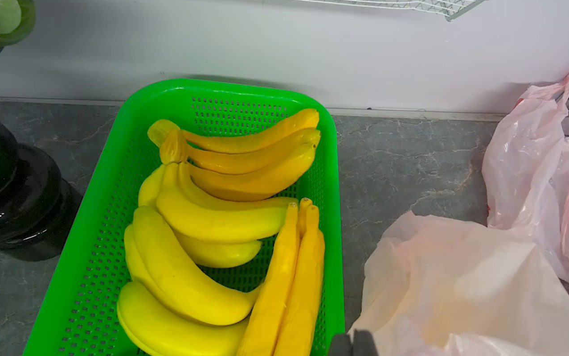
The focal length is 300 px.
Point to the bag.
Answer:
(467,279)

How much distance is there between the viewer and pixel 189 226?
0.35 m

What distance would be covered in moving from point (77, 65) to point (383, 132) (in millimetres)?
491

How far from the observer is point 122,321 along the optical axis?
1.048ft

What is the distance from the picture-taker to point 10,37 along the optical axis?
29.9 cm

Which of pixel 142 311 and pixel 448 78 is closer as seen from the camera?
pixel 142 311

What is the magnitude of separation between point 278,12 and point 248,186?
23.5 cm

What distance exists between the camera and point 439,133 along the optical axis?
542 millimetres

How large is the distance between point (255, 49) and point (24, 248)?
0.36m

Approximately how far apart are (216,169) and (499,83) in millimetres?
545

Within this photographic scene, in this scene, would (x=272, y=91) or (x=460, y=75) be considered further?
(x=460, y=75)

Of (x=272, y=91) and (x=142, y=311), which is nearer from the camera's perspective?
(x=142, y=311)

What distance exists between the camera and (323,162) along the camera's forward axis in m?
0.39

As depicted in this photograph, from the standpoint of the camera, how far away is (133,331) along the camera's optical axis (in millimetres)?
304

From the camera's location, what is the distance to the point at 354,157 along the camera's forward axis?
51.0cm

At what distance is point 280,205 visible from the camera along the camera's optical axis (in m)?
0.35

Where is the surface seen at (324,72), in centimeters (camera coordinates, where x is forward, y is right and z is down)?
(51.6, 7.2, -17.2)

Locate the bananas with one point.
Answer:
(189,279)

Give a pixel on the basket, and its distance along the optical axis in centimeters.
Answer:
[97, 242], 34.6 centimeters

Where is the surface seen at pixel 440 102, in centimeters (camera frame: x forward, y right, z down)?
(56.9, 32.3, -14.7)
